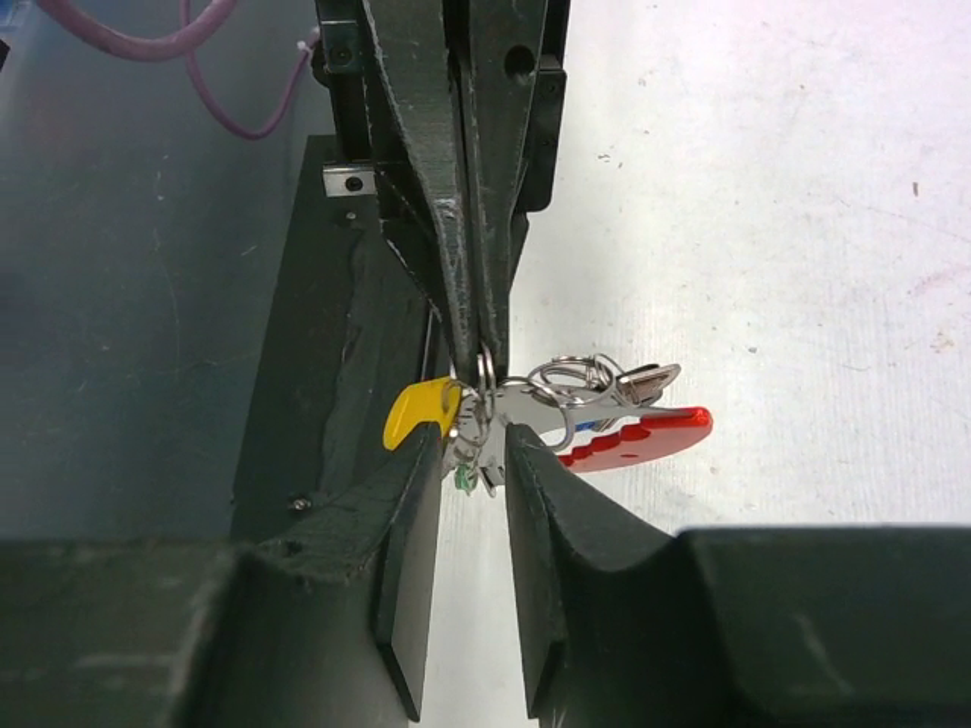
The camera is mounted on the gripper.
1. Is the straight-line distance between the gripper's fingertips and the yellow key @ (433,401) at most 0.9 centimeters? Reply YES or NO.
NO.
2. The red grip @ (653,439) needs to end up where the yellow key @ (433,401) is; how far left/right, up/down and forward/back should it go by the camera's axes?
6.3 centimeters to the left; 1.2 centimeters up; 1.1 centimeters back.
